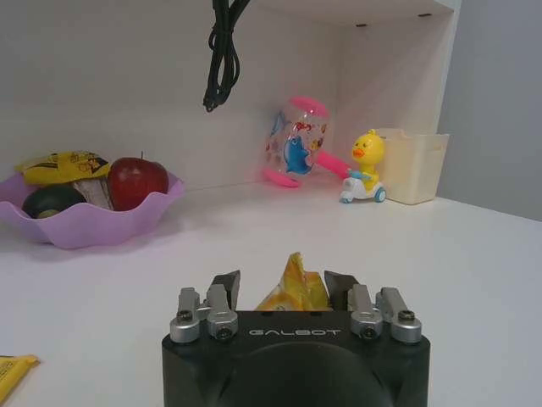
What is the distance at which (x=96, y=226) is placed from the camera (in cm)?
33.9

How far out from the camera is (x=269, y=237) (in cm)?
41.2

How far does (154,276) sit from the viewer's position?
1.020ft

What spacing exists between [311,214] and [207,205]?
164mm

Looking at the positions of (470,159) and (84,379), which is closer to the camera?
(84,379)

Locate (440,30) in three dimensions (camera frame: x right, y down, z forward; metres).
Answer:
(0.309, -0.312, 0.585)

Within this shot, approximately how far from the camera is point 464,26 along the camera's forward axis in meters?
0.825

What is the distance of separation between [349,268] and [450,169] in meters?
0.730

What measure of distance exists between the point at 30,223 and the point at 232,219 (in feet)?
0.781

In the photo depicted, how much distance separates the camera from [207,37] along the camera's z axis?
55.1cm

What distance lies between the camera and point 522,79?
2.500ft

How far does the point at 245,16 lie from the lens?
0.585m

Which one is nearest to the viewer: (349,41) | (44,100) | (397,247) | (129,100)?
(397,247)

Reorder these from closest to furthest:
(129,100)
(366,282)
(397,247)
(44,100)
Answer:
(366,282) < (397,247) < (44,100) < (129,100)

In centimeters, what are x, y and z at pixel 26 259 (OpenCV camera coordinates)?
(-24.4, 5.4, 33.1)

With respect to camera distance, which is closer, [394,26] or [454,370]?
[454,370]

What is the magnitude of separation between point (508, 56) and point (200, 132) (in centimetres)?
74.5

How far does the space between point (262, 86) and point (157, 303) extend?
0.498 meters

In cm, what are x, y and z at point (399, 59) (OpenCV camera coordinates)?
(26.2, -29.1, 65.5)

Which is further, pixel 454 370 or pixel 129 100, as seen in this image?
pixel 129 100

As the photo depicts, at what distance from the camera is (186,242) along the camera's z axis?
0.390m

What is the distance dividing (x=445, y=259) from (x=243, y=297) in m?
0.239

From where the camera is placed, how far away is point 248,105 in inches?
25.12
